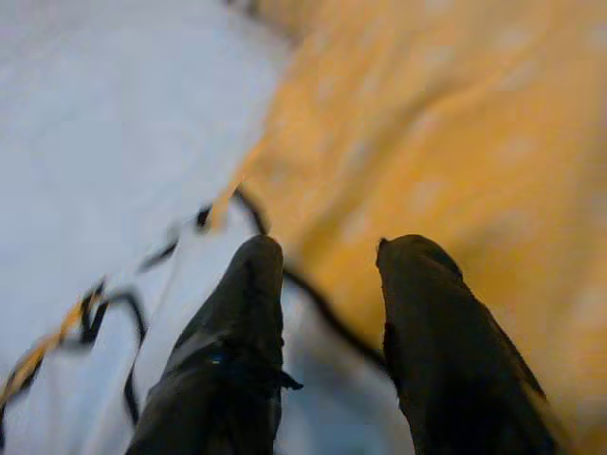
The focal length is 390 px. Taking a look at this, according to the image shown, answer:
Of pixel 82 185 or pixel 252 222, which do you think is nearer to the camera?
pixel 252 222

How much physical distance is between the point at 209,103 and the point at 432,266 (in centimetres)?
22.4

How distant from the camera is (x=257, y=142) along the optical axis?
231 millimetres

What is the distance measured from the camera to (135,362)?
15.4 cm

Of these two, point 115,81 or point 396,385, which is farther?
point 115,81

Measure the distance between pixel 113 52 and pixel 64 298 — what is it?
9.08 inches

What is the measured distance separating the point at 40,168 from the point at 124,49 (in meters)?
0.134

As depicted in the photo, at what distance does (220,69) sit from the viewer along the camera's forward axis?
0.927 ft

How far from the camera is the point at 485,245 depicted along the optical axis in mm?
123

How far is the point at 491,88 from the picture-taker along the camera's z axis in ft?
0.518

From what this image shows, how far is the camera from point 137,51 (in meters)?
0.321

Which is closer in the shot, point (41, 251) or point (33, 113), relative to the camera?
point (41, 251)

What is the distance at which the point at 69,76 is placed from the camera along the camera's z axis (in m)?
0.316

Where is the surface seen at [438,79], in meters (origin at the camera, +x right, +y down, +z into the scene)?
(0.059, -0.064, 0.165)

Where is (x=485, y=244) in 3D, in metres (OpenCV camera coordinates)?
(0.059, 0.006, 0.123)

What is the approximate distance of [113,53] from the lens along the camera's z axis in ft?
1.067

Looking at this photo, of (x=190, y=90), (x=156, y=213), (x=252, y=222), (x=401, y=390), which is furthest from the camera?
(x=190, y=90)

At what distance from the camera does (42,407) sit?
0.531ft

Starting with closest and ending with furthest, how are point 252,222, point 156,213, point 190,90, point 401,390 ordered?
point 401,390 < point 252,222 < point 156,213 < point 190,90

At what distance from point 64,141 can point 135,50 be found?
0.108 m

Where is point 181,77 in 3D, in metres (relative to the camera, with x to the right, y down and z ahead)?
(-0.093, -0.113, 0.287)

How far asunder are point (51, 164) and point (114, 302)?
138 mm

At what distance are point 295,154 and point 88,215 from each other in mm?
136
